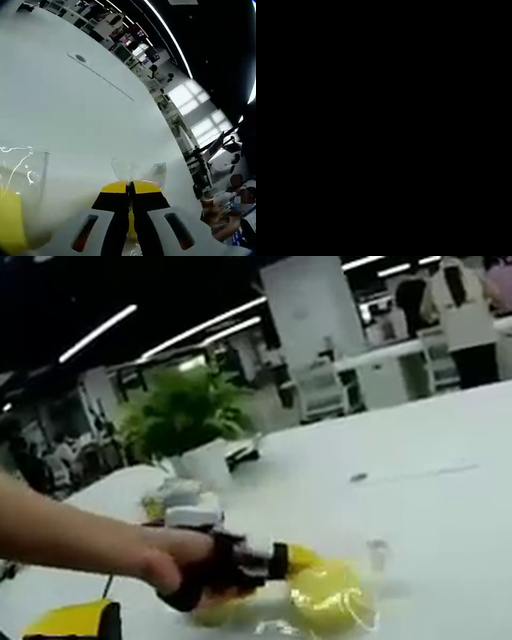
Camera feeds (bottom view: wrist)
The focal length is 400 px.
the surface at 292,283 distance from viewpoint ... 218.4 inches.
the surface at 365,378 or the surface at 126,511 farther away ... The surface at 365,378.
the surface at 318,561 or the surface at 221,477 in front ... The surface at 318,561.
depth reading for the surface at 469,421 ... 31.7 inches.
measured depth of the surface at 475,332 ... 93.2 inches.
